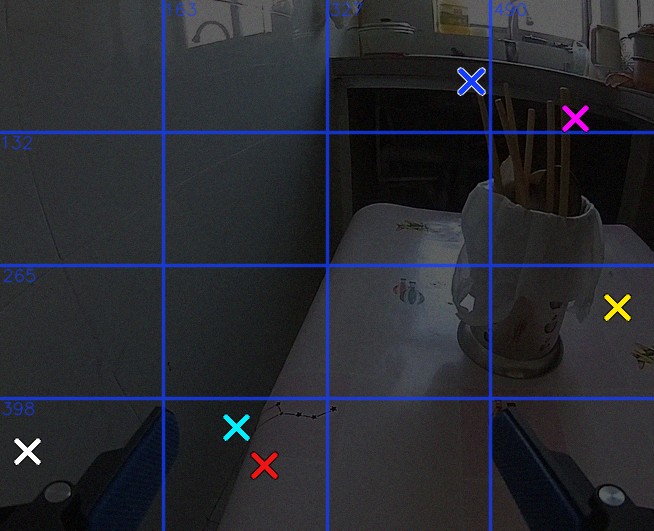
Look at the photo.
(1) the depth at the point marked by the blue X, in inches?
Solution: 42.4 inches
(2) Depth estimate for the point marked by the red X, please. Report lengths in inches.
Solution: 10.6 inches
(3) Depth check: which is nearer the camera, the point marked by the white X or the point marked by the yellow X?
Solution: the point marked by the white X
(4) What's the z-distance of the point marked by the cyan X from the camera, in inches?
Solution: 29.6 inches
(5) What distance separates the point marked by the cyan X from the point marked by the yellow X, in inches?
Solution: 29.1 inches
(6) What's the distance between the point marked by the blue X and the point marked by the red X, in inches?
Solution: 47.7 inches
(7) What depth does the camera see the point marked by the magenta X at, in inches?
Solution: 47.8 inches
